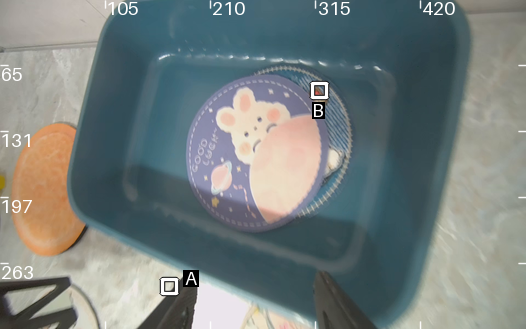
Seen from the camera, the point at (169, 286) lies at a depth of 10 inches.
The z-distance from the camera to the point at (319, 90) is 8 inches.
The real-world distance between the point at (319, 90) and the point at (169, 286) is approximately 12 inches.
